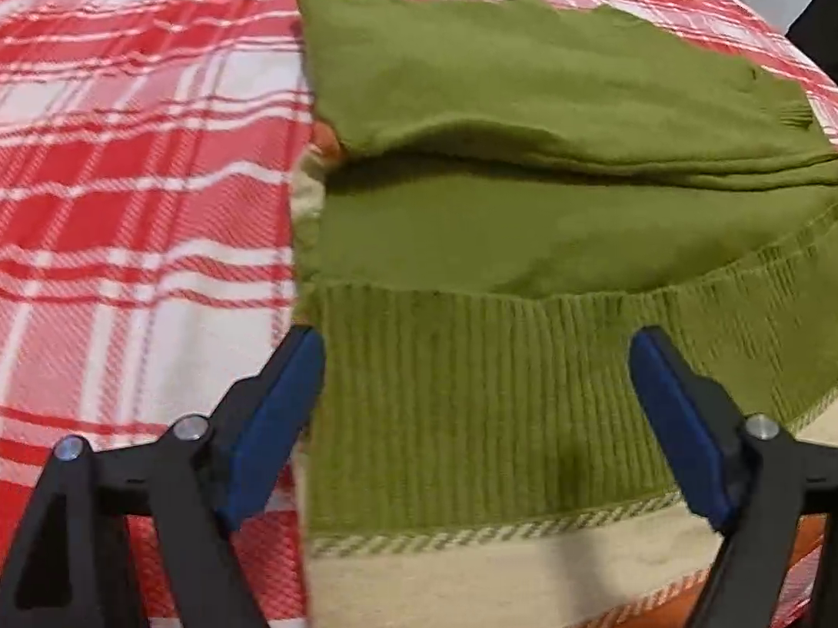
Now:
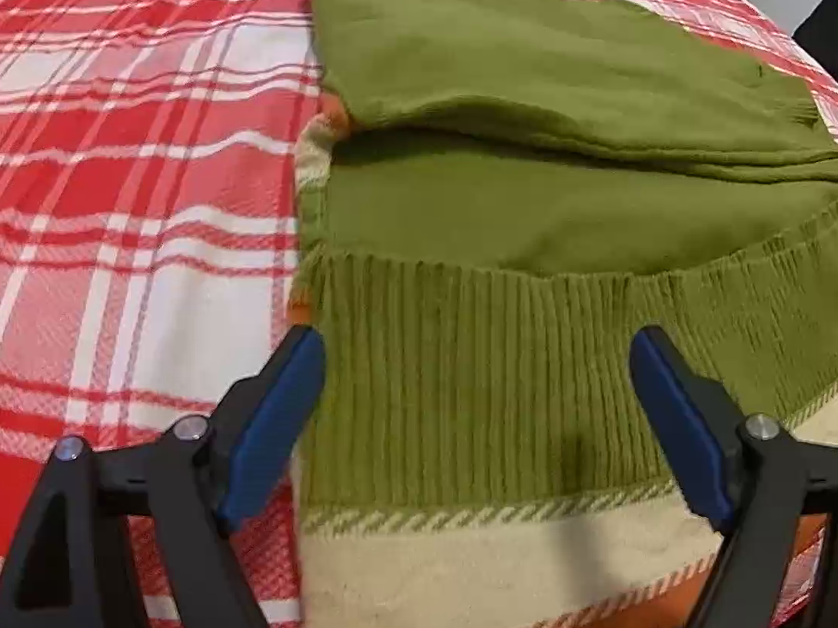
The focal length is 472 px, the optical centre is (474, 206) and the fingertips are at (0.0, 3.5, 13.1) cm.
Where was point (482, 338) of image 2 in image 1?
[478, 361]
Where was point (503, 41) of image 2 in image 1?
[495, 59]
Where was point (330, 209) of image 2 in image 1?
[326, 239]
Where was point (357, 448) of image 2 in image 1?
[359, 474]
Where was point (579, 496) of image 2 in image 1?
[576, 513]
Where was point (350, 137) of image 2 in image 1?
[343, 166]
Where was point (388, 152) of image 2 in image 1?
[382, 179]
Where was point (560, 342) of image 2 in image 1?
[554, 362]
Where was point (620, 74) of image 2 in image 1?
[613, 88]
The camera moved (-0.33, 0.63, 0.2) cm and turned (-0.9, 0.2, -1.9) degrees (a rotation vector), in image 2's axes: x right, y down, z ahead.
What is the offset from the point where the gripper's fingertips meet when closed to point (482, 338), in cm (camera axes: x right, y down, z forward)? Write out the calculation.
Match in image 1: (478, 361)
Lens distortion: too large to triangulate
Depth ≈ 14.3 cm
Right of the camera = (x − centre x) × depth ÷ focal length = (482 − 474) × 14.3 ÷ 472 = 0.2 cm
Down from the camera = (y − centre y) × depth ÷ focal length = (338 − 206) × 14.3 ÷ 472 = 4.0 cm
From the fingertips = (right, down, depth) − fingertips = (0.2, 4.0, 14.3) − (0.0, 3.5, 13.1) = (0.2, 0.5, 1.2) cm
Between the fingers? maybe
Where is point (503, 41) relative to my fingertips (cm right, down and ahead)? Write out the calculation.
Match in image 1: (495, 59)
Lens distortion: too large to triangulate
Depth ≈ 24.8 cm
Right of the camera ≈ 1.6 cm
Down from the camera ≈ -9.1 cm
From the fingertips = (right, down, depth) − fingertips = (1.6, -9.1, 24.8) − (0.0, 3.5, 13.1) = (1.6, -12.6, 11.7) cm
Between the fingers? no
